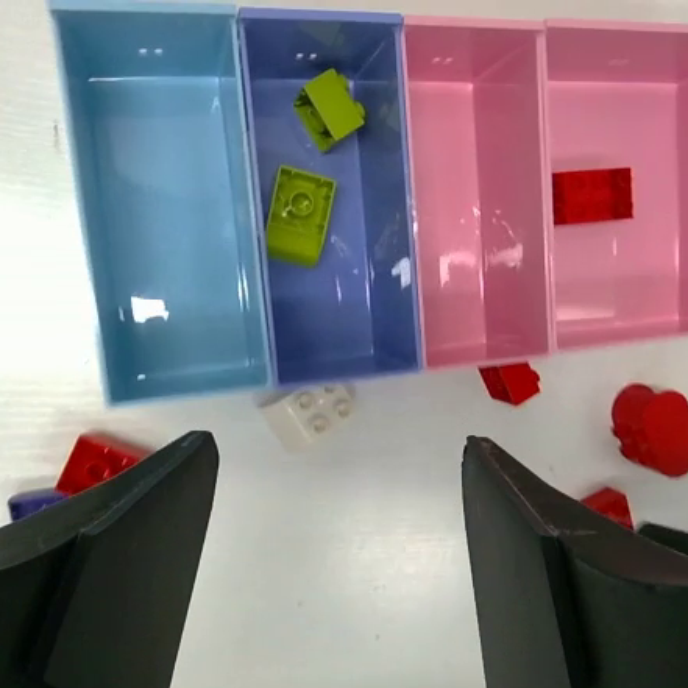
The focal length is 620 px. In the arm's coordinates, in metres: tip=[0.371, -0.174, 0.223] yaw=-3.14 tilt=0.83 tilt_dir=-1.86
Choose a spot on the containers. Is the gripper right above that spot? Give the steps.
Containers: at (403, 187)
Where the gripper would land: (254, 387)
Error right in the image ~ 0.072 m
Error up in the image ~ 0.094 m
Image right, in the arm's axes = (cos(yaw), sin(yaw)) = (cos(-3.14), sin(-3.14)) = (-1.000, -0.002)
Image up, in the arm's axes = (-sin(yaw), cos(yaw)) = (0.002, -1.000)
Move = error right * image right + error up * image up = 0.072 * (-1.000, -0.002) + 0.094 * (0.002, -1.000) = (-0.072, -0.094) m
New position = tip + move = (0.371, -0.174) + (-0.072, -0.094) = (0.299, -0.268) m
Distance to move = sqrt((-0.072)**2 + (-0.094)**2) = 0.118 m
Lined up (within 0.02 m)? 0.118 >= 0.02, so no
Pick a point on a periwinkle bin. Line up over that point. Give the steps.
Periwinkle bin: at (340, 328)
Where the gripper would land: (254, 387)
Error right in the image ~ 0.060 m
Error up in the image ~ 0.026 m
Image right, in the arm's axes = (cos(yaw), sin(yaw)) = (cos(-3.14), sin(-3.14)) = (-1.000, -0.002)
Image up, in the arm's axes = (-sin(yaw), cos(yaw)) = (0.002, -1.000)
Move = error right * image right + error up * image up = 0.060 * (-1.000, -0.002) + 0.026 * (0.002, -1.000) = (-0.060, -0.026) m
New position = tip + move = (0.371, -0.174) + (-0.060, -0.026) = (0.311, -0.200) m
Distance to move = sqrt((-0.060)**2 + (-0.026)**2) = 0.065 m
Lined up to begin with (within 0.02 m)? 0.065 >= 0.02, so no
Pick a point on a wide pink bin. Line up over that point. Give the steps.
Wide pink bin: at (668, 297)
Where the gripper would land: (254, 387)
Error right in the image ~ 0.292 m
Error up in the image ~ 0.048 m
Image right, in the arm's axes = (cos(yaw), sin(yaw)) = (cos(-3.14), sin(-3.14)) = (-1.000, -0.002)
Image up, in the arm's axes = (-sin(yaw), cos(yaw)) = (0.002, -1.000)
Move = error right * image right + error up * image up = 0.292 * (-1.000, -0.002) + 0.048 * (0.002, -1.000) = (-0.292, -0.049) m
New position = tip + move = (0.371, -0.174) + (-0.292, -0.049) = (0.079, -0.223) m
Distance to move = sqrt((-0.292)**2 + (-0.049)**2) = 0.296 m
Lined up to begin with (within 0.02 m)? 0.296 >= 0.02, so no
